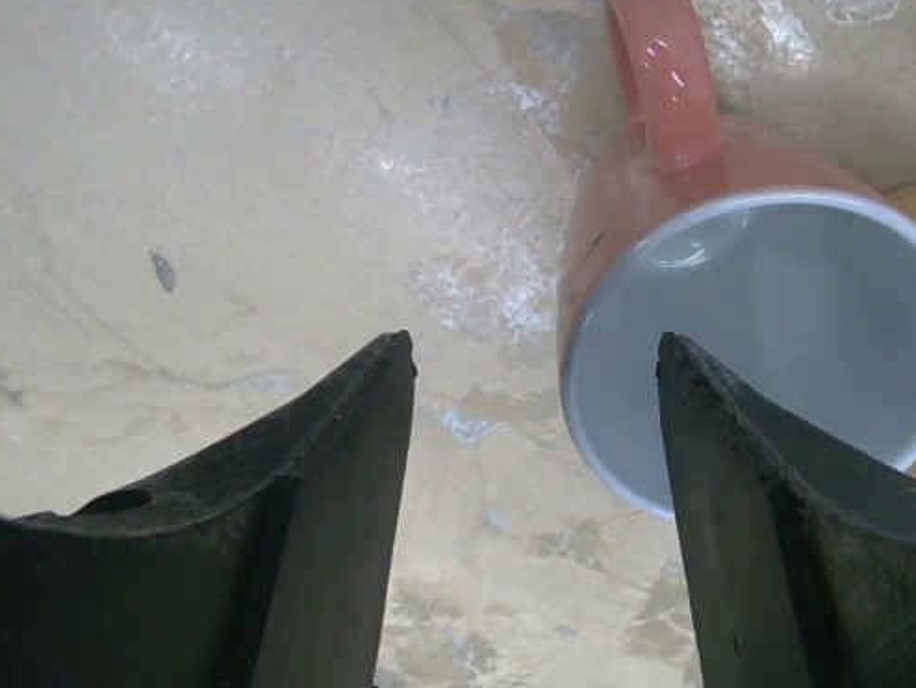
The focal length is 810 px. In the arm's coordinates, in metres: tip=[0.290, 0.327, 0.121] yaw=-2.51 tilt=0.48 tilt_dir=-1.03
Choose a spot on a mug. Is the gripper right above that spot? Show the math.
Mug: at (737, 247)
Where the gripper would land: (517, 219)
Error right in the picture ≈ 0.060 m
Error up in the picture ≈ 0.002 m
Picture right, in the arm's axes = (cos(yaw), sin(yaw)) = (cos(-2.51), sin(-2.51)) = (-0.807, -0.590)
Picture up, in the arm's axes = (-sin(yaw), cos(yaw)) = (0.590, -0.807)
Move = error right · picture right + error up · picture up = 0.060 · (-0.807, -0.590) + 0.002 · (0.590, -0.807) = (-0.047, -0.037) m
New position = tip + move = (0.290, 0.327) + (-0.047, -0.037) = (0.243, 0.290) m
Distance to move = √((-0.047)² + (-0.037)²) = 0.060 m
Lined up (within 0.02 m)? 0.060 ≥ 0.02, so no
